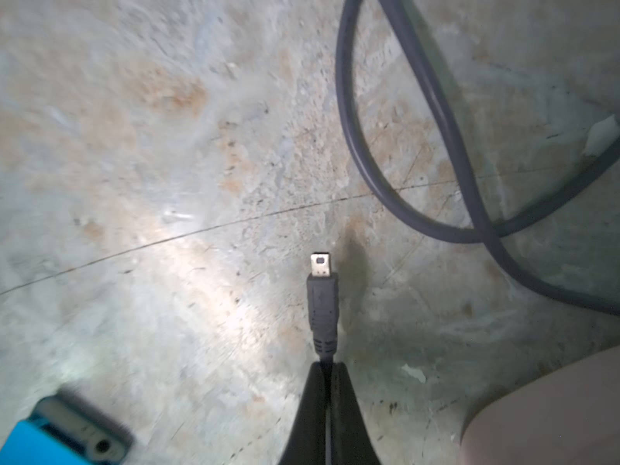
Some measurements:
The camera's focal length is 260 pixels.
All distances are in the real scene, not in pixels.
What is the Euclidean distance between the spot at (591, 30) and the spot at (520, 368)? A rough figure will do. About 5 in.
Is the spot at (248, 403) more than 7.6 in from where the picture was taken? No.
Find the distance between the spot at (591, 30) and the camera. A rough figure will do. About 4 in.
Tell me the distance between the spot at (45, 225) and the spot at (429, 73). A rough figure will do. About 6 in.
Need depth of the spot at (256, 20) from the camera. A rough figure will do. About 4 in.
How far would I have to move to get from the spot at (248, 403) to the spot at (256, 20) in a straight line? A rough figure will do. About 6 in.
Determine whether the spot at (429, 73) is positioned at a distance of less than 3 in from the camera. No.
what depth is the spot at (520, 368) at
A rough figure will do. About 4 in.
